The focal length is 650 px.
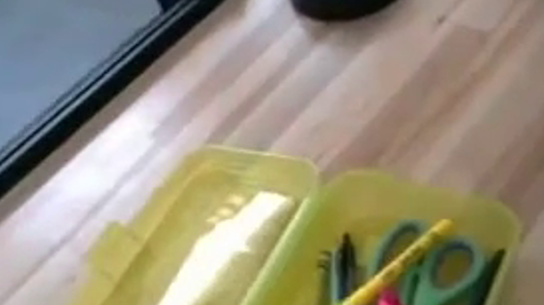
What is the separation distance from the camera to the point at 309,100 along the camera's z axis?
0.579 m

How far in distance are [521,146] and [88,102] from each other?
0.401 metres

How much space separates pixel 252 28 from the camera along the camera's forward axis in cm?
67.4

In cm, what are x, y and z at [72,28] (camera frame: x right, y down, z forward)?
(-72.3, -44.7, 262.1)

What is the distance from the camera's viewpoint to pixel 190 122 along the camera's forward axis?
1.984 feet

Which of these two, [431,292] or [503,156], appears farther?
[503,156]

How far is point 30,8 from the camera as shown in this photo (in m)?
2.816

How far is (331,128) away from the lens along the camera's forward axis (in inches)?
21.57

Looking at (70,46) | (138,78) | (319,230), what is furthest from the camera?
(70,46)

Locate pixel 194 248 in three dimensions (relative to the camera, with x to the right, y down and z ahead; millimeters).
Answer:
(-57, 73, 499)

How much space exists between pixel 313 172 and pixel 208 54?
21.0 cm

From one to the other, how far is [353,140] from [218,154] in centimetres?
11.5

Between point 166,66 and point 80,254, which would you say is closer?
point 80,254

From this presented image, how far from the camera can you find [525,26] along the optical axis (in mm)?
564

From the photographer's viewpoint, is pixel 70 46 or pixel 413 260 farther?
pixel 70 46

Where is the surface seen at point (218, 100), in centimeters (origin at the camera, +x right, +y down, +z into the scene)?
(-4.6, -4.5, 61.4)

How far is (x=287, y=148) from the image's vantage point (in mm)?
548

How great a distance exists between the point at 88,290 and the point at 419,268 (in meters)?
0.248

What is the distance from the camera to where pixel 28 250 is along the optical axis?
1.814 ft

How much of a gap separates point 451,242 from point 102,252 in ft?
0.887

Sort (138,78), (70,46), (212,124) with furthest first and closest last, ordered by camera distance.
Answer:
(70,46), (138,78), (212,124)

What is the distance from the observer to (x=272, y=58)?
63.3 centimetres

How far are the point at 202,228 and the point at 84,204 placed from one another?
0.120 m
